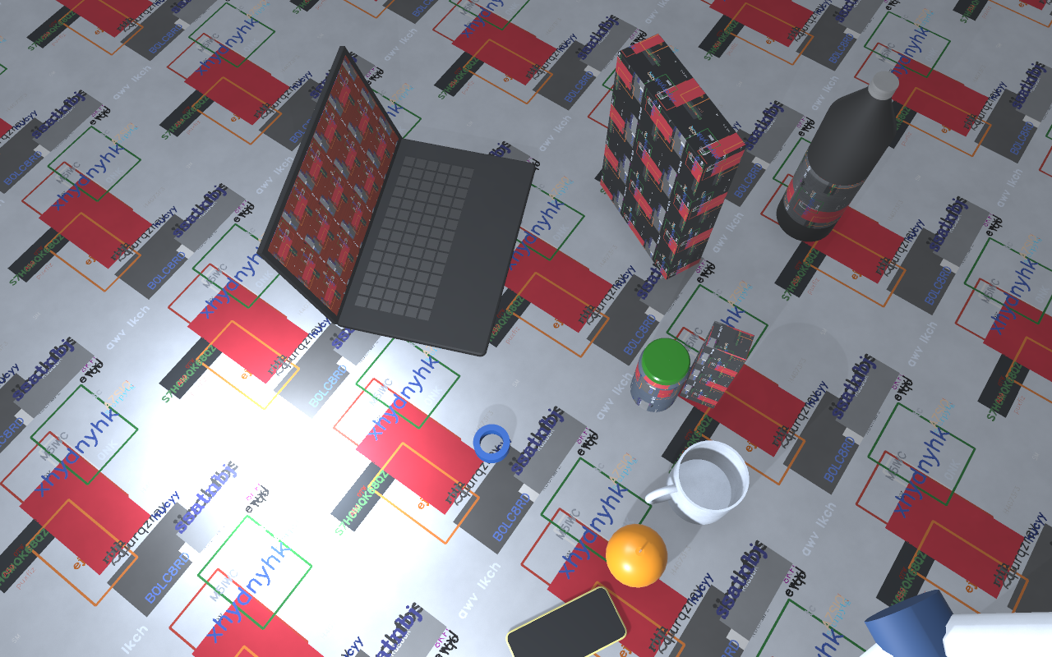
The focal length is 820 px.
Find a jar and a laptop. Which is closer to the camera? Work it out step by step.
Jar: at (660, 374), depth ≈ 102.1 cm
Laptop: at (394, 223), depth ≈ 123.8 cm
Comparison: 102.1 < 123.8
Answer: jar
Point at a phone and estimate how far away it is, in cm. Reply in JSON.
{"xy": [570, 628], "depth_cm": 101.7}
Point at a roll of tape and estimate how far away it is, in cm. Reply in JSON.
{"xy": [486, 432], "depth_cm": 110.8}
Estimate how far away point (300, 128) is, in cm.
132.2
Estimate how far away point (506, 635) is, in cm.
101.6
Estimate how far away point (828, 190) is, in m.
1.106
